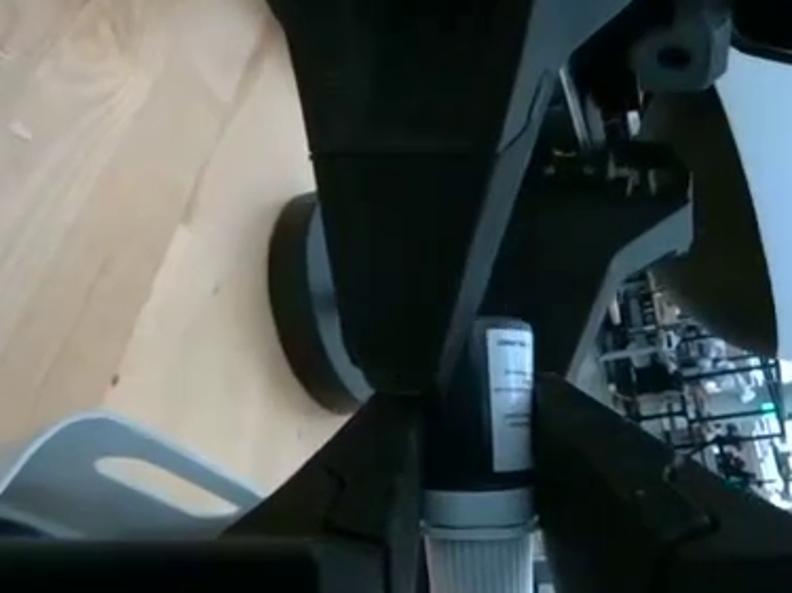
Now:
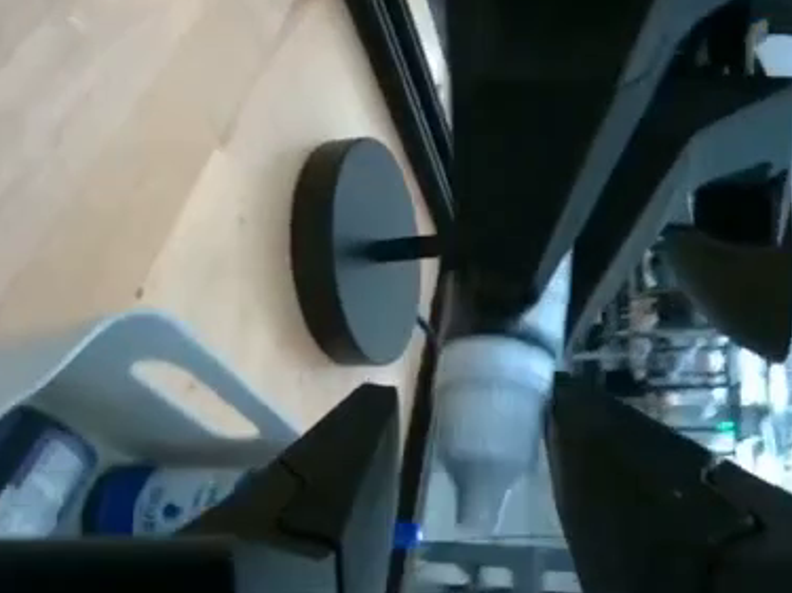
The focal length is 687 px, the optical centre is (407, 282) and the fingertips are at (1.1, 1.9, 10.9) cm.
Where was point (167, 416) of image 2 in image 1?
[142, 504]
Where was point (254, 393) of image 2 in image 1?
[223, 471]
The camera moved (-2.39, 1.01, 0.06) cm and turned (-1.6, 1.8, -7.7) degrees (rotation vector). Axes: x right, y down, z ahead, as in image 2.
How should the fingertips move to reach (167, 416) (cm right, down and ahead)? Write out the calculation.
Match in image 1: (142, 504)
Lens distortion: small
Corrected for the turn = (142, 504) rotated by (1.6, -1.8, 7.7) degrees = (93, 447)
Parallax in x = 93 - 167 = -74 px
Pixels from centre = 93 - 407 = -314 px
Depth = (focal length * move right - pixels from centre * move ahead) / parallax = (687 * (-2.39) - (-314) * 0.06) / (-74) = (-1641.93 - (-18.84)) / (-74) = -1623.09 / (-74) = 21.9 cm
Right of the camera = (x - centre x) * depth / focal length = (167 - 407) * 21.9 / 687 = -7.7 cm
Down from the camera = (y - centre y) * depth / focal length = (416 - 282) * 21.9 / 687 = 4.3 cm
From the fingertips = (right, down, depth) - fingertips = (-7.7, 4.3, 21.9) - (1.1, 1.9, 10.9) = (-8.8, 2.4, 11.0) cm
If I closed now, would that point be between the fingertips? no
